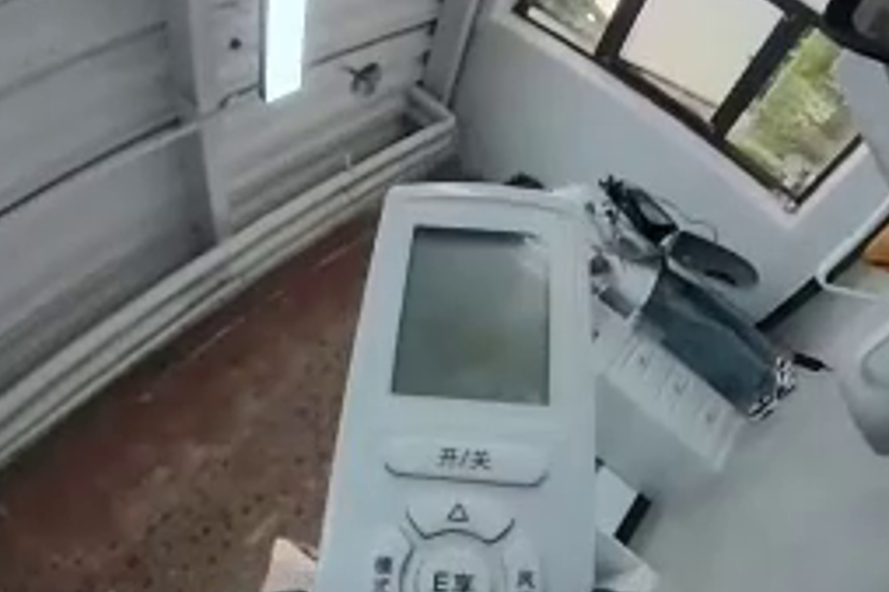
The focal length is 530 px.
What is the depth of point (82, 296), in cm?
225.2
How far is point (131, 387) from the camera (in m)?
2.42
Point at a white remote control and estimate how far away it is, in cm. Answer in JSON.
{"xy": [460, 541], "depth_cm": 9.3}
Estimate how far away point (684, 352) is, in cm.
251.7
